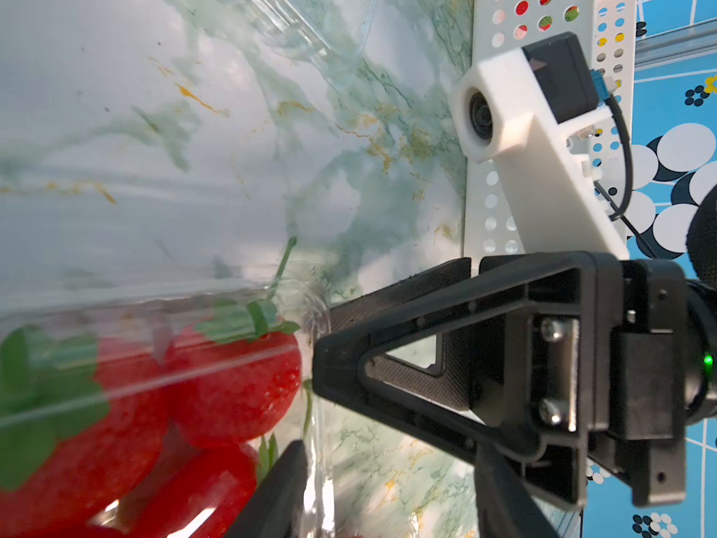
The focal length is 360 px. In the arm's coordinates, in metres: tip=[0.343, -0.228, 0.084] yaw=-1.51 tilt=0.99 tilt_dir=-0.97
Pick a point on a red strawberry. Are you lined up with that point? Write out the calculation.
Red strawberry: pixel (191, 513)
Spot straight below the gripper: (285, 416)
Offset right in the image ≈ -0.029 m
Offset up in the image ≈ -0.015 m
Image right, in the arm's axes = (cos(yaw), sin(yaw)) = (cos(-1.51), sin(-1.51)) = (0.061, -0.998)
Image up, in the arm's axes = (-sin(yaw), cos(yaw)) = (0.998, 0.061)
Move = offset right × image right + offset up × image up = -0.029 × (0.061, -0.998) + (-0.015) × (0.998, 0.061) = (-0.017, 0.028) m
Goal = tip + move = (0.343, -0.228) + (-0.017, 0.028) = (0.326, -0.200) m
Length of the move = √((-0.017)² + 0.028²) = 0.033 m
Lined up (within 0.02 m)? 0.033 ≥ 0.02, so no
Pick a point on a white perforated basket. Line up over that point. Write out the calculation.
White perforated basket: pixel (500, 31)
Spot straight below the gripper: (285, 416)
Offset right in the image ≈ 0.172 m
Offset up in the image ≈ 0.193 m
Image right, in the arm's axes = (cos(yaw), sin(yaw)) = (cos(-1.51), sin(-1.51)) = (0.061, -0.998)
Image up, in the arm's axes = (-sin(yaw), cos(yaw)) = (0.998, 0.061)
Move = offset right × image right + offset up × image up = 0.172 × (0.061, -0.998) + 0.193 × (0.998, 0.061) = (0.203, -0.160) m
Goal = tip + move = (0.343, -0.228) + (0.203, -0.160) = (0.546, -0.388) m
Length of the move = √(0.203² + (-0.160)²) = 0.258 m
Already lined up (within 0.02 m)? 0.258 ≥ 0.02, so no
